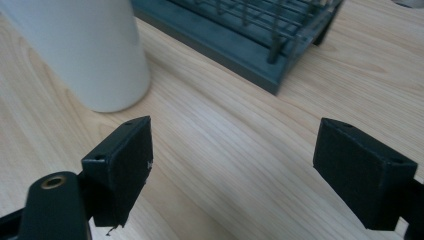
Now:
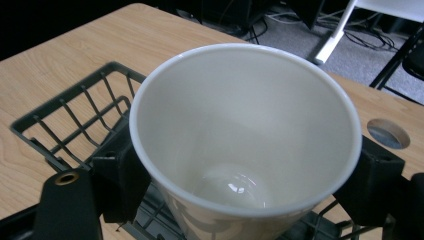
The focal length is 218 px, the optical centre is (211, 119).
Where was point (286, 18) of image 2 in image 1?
out of view
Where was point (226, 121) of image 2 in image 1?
out of view
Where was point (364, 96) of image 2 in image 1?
out of view
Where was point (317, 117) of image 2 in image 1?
out of view
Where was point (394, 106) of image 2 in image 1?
out of view
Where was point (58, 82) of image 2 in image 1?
out of view
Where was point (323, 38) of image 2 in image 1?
out of view
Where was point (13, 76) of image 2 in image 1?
out of view
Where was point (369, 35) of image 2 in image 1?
out of view
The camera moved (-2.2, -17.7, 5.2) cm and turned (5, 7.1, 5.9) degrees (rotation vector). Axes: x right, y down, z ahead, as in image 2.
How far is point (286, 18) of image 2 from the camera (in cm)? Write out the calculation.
In image 1: out of view, so can't triangulate
Depth ≈ 174.6 cm
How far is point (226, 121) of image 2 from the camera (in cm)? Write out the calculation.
In image 1: out of view, so can't triangulate
Depth ≈ 12.4 cm
